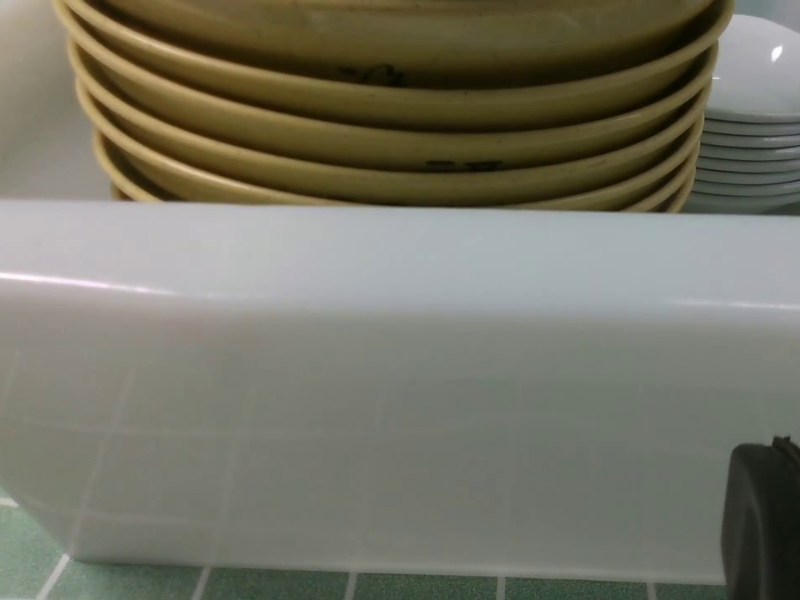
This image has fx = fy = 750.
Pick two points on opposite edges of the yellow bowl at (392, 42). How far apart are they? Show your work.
Actual size ≈ 12.7 cm
Edges: (185, 44), (673, 44)
Size in the image = 673 - 185 = 488 px
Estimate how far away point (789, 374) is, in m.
0.132
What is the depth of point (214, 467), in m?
0.188
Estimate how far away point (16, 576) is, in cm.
25.4
